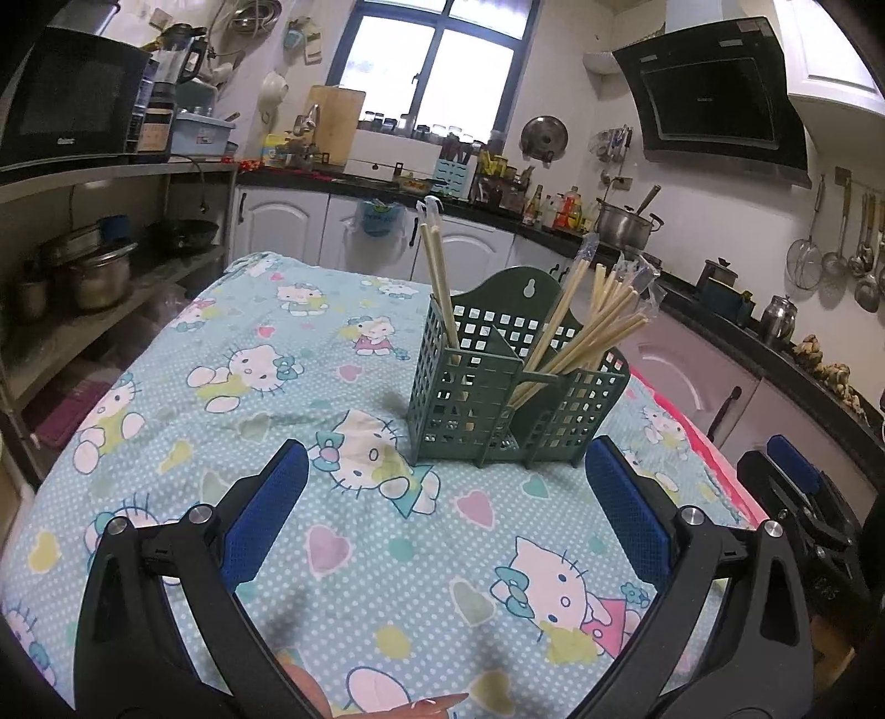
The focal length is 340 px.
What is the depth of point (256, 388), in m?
0.293
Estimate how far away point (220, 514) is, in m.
0.064
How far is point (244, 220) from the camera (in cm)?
118.8
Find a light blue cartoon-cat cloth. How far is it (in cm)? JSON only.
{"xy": [404, 582], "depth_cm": 17.1}
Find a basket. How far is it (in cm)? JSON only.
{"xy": [459, 415], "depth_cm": 25.9}
